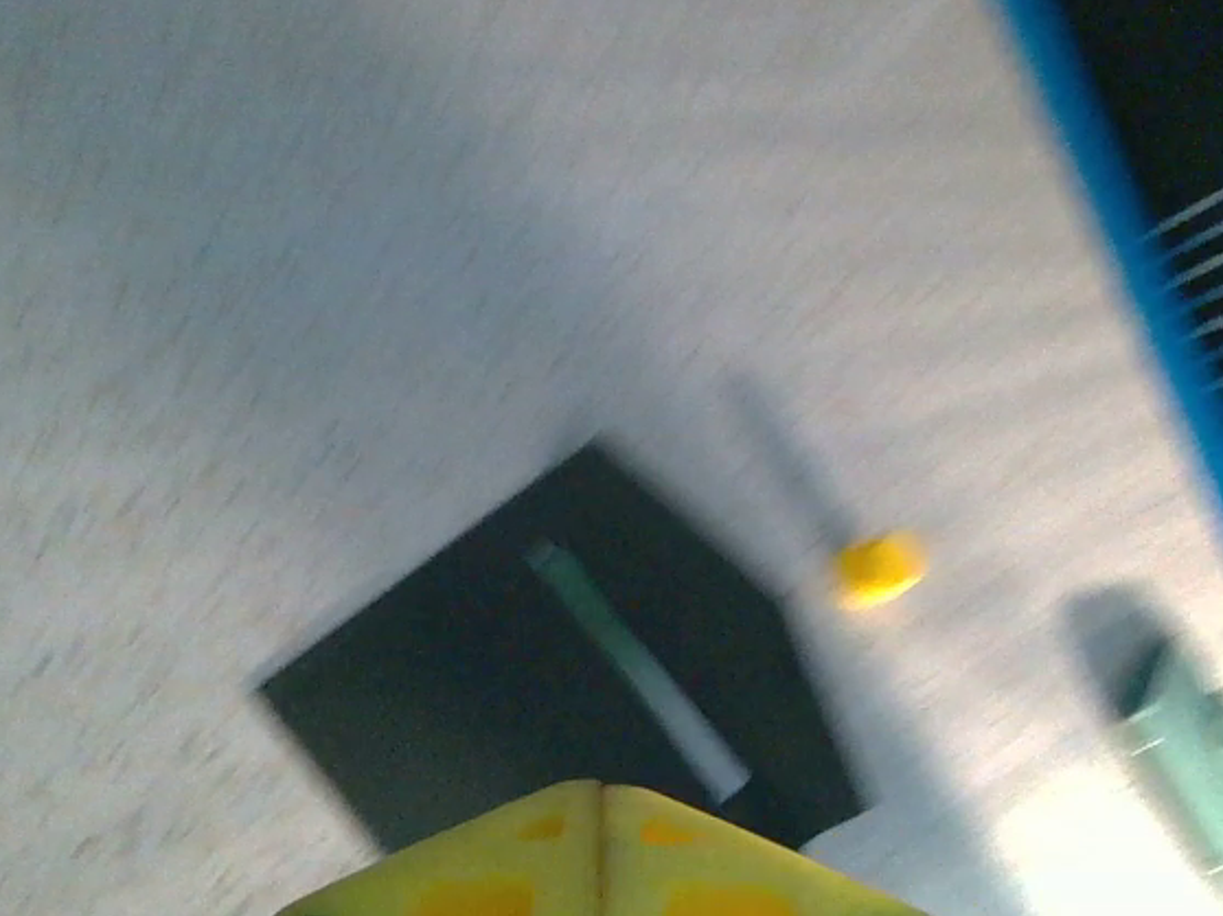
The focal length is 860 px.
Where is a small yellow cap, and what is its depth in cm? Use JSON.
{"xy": [882, 566], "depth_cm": 35.6}
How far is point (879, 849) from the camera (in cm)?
34.8
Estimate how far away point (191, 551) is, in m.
0.26
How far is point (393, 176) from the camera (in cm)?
32.8
